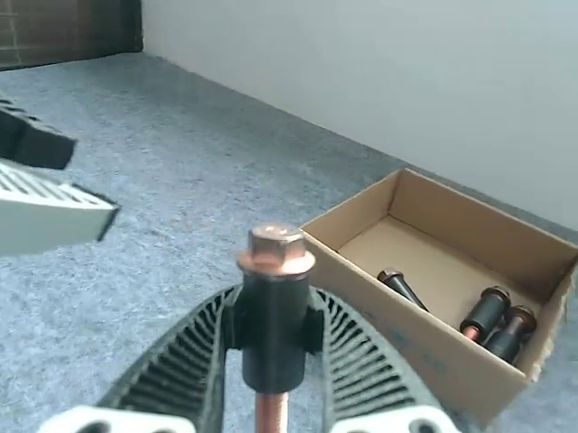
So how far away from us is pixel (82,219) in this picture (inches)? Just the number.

4.9

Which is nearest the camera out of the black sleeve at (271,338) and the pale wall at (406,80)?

black sleeve

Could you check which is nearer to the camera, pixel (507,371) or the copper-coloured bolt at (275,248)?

copper-coloured bolt at (275,248)

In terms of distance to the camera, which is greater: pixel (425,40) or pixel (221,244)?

pixel (425,40)

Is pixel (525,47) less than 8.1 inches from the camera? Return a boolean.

false

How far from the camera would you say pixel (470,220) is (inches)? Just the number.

13.2

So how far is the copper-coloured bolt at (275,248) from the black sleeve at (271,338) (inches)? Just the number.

0.9

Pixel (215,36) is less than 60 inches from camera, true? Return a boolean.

true

